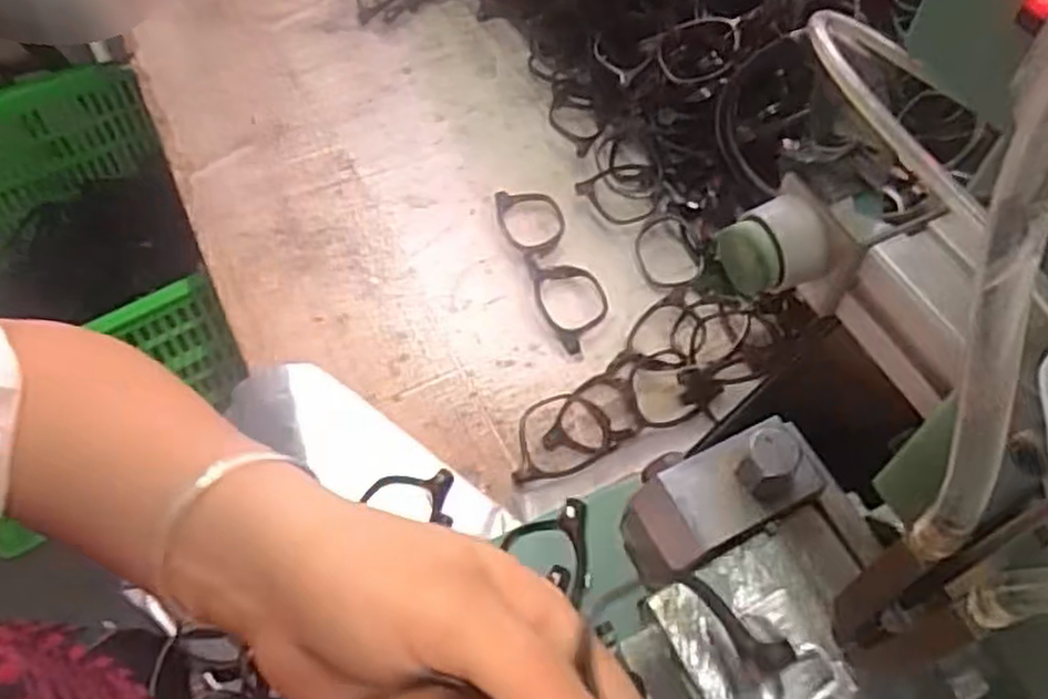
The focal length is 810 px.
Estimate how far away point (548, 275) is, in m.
0.624
